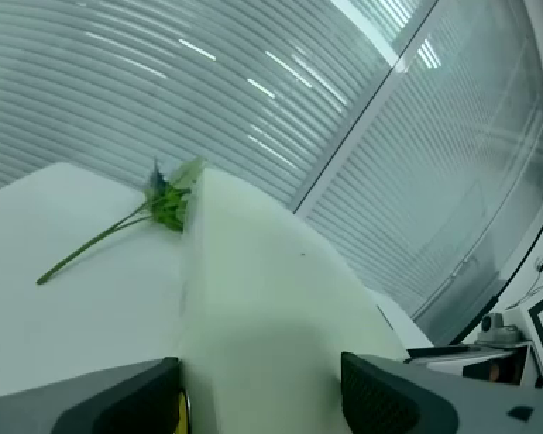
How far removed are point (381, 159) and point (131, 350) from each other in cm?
66.0

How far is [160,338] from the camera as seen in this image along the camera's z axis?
0.168 m

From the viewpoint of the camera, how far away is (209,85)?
1.239ft

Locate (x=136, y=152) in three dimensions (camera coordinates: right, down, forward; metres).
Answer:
(-0.265, -0.137, 0.377)

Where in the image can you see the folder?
(251,303)

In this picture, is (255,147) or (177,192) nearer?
(177,192)

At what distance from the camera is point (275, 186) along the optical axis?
51.2cm

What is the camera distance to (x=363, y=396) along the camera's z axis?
6.8 centimetres

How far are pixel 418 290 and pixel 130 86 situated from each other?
132.5 centimetres

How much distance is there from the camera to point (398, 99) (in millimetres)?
502

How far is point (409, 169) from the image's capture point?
1.981 ft

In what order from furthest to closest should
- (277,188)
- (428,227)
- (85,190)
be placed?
(428,227)
(277,188)
(85,190)

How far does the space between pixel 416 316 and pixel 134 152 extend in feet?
4.878

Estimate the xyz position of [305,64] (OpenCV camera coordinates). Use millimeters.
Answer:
(75, -325, 414)

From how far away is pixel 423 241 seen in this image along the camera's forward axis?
0.773 m

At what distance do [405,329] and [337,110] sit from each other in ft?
2.615

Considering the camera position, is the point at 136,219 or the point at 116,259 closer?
the point at 116,259

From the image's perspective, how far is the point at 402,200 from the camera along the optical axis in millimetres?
649
